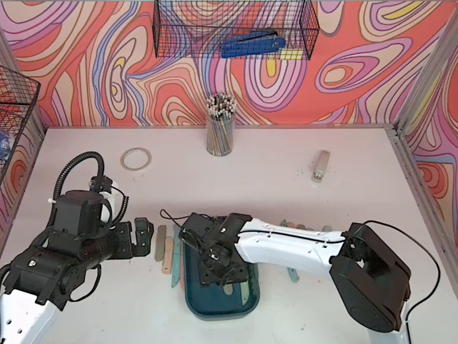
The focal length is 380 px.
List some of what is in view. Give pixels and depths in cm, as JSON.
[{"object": "masking tape roll", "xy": [132, 148], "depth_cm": 117.4}, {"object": "blue tool in basket", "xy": [256, 43], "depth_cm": 83.3}, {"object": "pencil holder cup", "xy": [220, 108], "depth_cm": 102.5}]
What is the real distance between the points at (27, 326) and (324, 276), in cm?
39.5
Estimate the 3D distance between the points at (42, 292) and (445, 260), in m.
0.95
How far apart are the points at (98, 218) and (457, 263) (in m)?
0.93
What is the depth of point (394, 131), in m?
1.25
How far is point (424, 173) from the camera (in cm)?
115.3
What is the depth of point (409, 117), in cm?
122.1
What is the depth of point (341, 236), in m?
0.54
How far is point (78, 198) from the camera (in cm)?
55.6
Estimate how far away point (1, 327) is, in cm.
44.7
